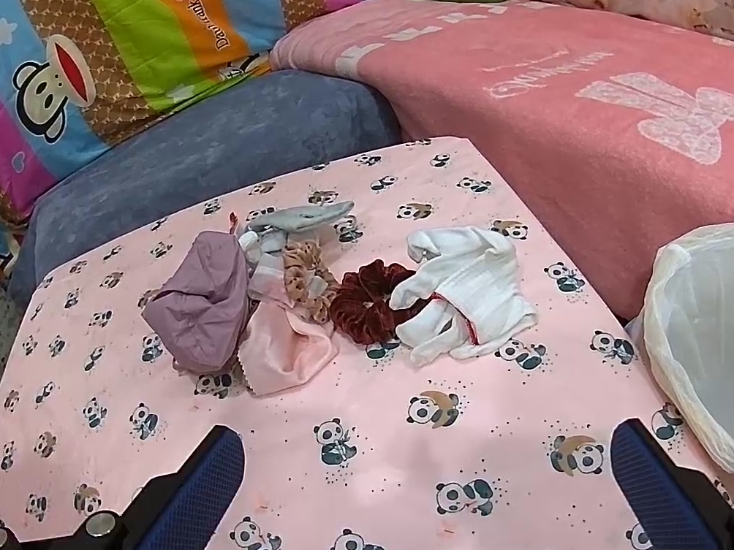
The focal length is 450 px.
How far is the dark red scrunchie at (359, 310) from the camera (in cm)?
36.6
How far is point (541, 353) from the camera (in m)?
0.32
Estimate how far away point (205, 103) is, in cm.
88.1
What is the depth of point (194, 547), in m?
0.08
